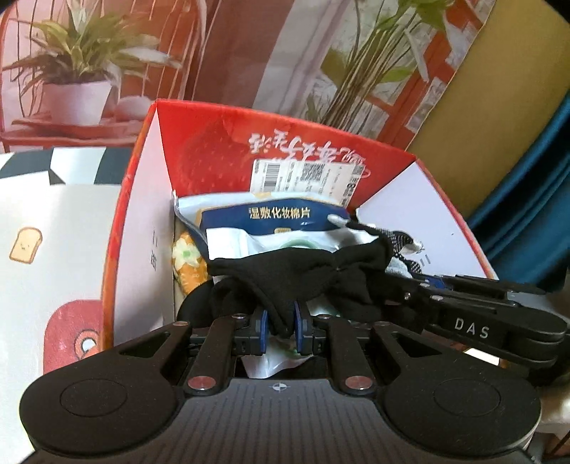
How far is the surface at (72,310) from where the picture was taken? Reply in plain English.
In this image, the depth of the surface at (72,310) is roughly 171mm.
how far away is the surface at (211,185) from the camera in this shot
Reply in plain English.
The surface at (211,185) appears at a camera distance of 246mm.
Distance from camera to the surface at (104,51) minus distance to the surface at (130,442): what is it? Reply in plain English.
Behind the surface at (130,442), at a greater camera distance, sits the surface at (104,51), by 219mm.
